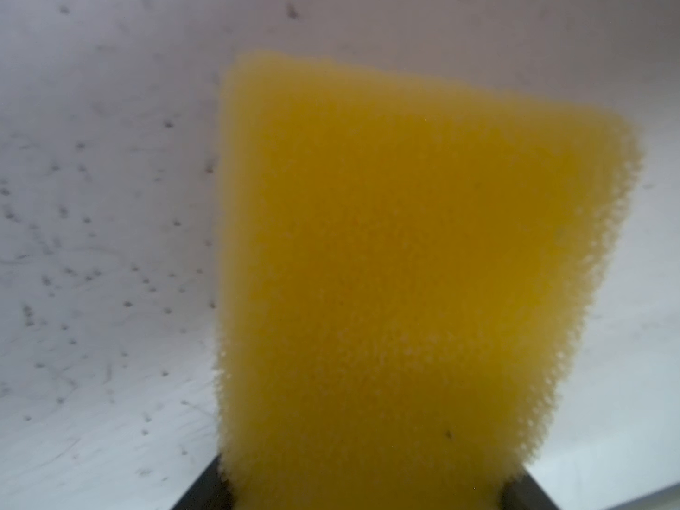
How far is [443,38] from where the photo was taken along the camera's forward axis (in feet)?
0.25

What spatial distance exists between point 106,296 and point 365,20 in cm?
10.1

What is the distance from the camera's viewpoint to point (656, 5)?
7.2cm

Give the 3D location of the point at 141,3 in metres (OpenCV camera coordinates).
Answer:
(-0.048, -0.058, 0.081)

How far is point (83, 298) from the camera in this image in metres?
0.10

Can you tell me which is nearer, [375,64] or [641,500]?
[375,64]

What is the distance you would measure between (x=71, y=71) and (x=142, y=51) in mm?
19

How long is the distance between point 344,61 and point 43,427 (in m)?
0.14

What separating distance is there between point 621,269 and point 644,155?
30mm

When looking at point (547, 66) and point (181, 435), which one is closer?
point (547, 66)

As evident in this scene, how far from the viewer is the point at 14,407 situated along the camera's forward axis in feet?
0.35

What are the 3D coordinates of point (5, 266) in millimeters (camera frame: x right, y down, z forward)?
(-94, 3, 97)

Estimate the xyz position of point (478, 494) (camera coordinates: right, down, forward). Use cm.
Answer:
(3.6, 5.9, 7.9)

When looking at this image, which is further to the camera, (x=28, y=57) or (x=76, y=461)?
(x=76, y=461)

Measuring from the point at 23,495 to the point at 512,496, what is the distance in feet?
0.50

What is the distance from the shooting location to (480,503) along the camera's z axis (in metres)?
0.08

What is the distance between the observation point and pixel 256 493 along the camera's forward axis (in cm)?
8.3

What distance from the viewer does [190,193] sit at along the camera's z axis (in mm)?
90

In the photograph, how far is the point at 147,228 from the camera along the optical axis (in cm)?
9.2

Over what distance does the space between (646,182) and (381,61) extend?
0.08m

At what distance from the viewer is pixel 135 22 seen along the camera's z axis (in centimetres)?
8.2
